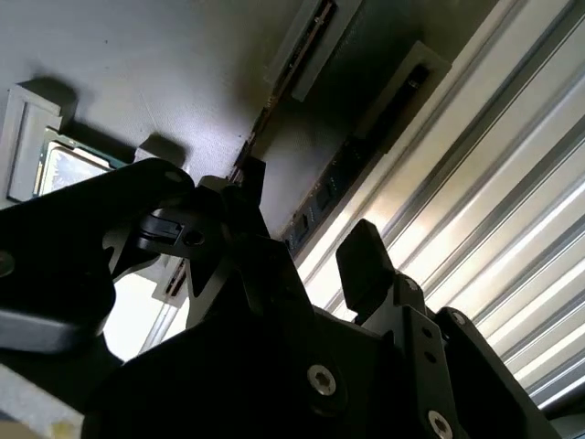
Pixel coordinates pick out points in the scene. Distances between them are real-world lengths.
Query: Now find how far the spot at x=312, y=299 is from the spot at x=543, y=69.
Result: 15.0 centimeters
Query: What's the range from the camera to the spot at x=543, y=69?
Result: 14.2 centimeters
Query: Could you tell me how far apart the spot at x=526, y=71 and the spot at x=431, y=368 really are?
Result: 12.8 centimeters
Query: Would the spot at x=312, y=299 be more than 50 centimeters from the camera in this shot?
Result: no
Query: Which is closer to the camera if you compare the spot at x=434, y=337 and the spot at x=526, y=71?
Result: the spot at x=434, y=337
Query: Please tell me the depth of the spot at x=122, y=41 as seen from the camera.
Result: 13.1 centimeters
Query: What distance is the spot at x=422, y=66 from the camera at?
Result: 11.5 centimeters
